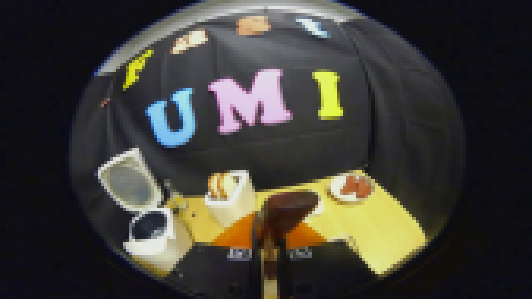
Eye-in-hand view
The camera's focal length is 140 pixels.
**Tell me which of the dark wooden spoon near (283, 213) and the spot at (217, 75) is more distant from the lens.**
the spot at (217, 75)

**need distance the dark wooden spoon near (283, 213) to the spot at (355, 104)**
roughly 83.4 centimetres

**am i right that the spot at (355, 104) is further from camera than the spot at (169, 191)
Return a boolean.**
true

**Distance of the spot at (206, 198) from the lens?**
roughly 37.7 centimetres

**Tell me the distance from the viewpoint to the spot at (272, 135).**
roughly 63.6 centimetres

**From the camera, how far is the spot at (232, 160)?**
roughly 66.1 centimetres

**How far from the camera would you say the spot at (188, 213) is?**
roughly 50.1 centimetres

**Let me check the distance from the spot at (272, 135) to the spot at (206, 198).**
roughly 43.5 centimetres

